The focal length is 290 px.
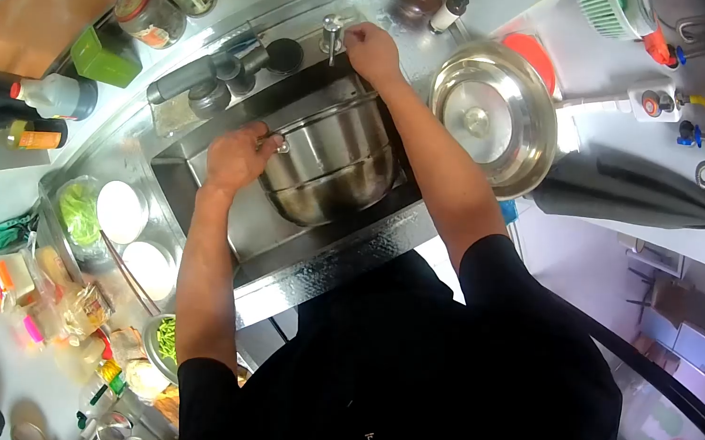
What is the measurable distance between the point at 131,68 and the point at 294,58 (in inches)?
13.18

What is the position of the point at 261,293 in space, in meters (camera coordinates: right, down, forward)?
(-0.203, 0.167, 0.615)

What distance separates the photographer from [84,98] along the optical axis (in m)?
0.350

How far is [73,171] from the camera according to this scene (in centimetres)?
52.9

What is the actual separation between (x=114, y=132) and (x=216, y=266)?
1.660 feet

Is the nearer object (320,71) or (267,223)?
(320,71)

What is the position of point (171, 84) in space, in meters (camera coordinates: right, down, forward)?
(-0.184, -0.139, 0.232)

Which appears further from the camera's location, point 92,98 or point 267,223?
point 267,223

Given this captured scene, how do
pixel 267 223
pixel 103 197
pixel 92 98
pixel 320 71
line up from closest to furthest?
pixel 92 98 → pixel 103 197 → pixel 320 71 → pixel 267 223

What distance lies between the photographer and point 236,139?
0.384 meters

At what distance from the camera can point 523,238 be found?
1561mm

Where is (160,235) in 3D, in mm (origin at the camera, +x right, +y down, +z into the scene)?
(-437, 39, 558)

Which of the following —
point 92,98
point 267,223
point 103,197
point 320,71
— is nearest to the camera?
point 92,98

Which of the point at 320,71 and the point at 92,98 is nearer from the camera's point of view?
the point at 92,98

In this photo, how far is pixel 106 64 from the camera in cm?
30.2

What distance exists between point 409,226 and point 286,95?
1.530 feet

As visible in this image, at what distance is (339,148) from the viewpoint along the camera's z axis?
512 millimetres

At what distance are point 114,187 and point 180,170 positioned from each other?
0.751 ft

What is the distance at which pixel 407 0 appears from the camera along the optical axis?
470 millimetres

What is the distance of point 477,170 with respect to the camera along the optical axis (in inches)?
13.48

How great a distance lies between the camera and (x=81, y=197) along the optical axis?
423mm

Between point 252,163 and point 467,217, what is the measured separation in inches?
11.88

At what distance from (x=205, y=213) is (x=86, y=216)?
0.393 metres
